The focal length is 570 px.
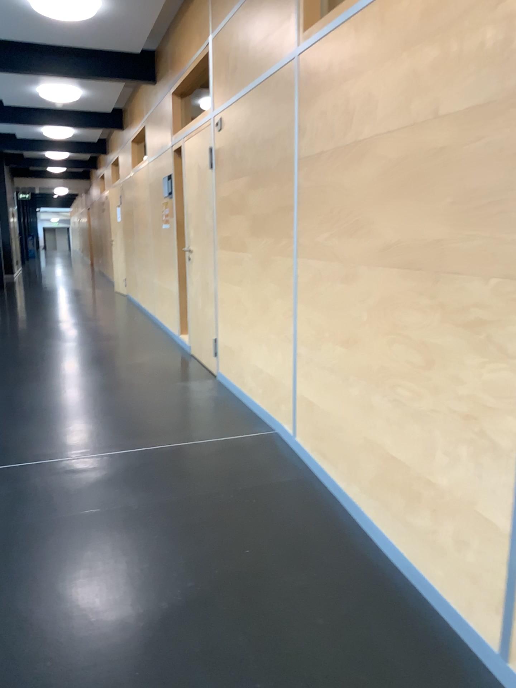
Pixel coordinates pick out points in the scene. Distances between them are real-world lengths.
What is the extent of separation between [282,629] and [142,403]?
2.32 meters

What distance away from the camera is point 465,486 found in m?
1.83

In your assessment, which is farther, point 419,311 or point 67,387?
point 67,387

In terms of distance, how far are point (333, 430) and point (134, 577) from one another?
1118 mm

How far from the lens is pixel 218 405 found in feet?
13.1

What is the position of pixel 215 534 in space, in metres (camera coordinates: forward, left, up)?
(2.43, 0.18, -0.84)

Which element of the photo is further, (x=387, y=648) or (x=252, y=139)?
(x=252, y=139)

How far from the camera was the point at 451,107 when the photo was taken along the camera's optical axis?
178 centimetres

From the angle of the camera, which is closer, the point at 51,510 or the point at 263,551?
the point at 263,551

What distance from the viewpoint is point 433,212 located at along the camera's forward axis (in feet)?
6.22

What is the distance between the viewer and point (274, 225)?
3.25 metres

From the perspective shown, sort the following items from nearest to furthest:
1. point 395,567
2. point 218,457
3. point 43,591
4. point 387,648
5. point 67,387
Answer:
point 387,648, point 43,591, point 395,567, point 218,457, point 67,387

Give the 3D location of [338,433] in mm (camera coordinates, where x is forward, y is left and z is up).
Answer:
(2684, -385, -453)

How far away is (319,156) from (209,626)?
2021 millimetres

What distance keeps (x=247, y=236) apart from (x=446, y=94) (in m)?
2.06

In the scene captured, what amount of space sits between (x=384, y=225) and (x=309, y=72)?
1015 mm

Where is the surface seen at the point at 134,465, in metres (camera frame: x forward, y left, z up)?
(3.02, 0.65, -0.68)

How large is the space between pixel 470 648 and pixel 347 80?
216cm

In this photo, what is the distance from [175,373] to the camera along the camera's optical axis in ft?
15.7

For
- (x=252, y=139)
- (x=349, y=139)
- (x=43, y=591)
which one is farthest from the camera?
(x=252, y=139)

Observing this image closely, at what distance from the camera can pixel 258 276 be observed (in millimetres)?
3600

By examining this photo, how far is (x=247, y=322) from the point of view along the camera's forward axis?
3900mm

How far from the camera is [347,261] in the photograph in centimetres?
249
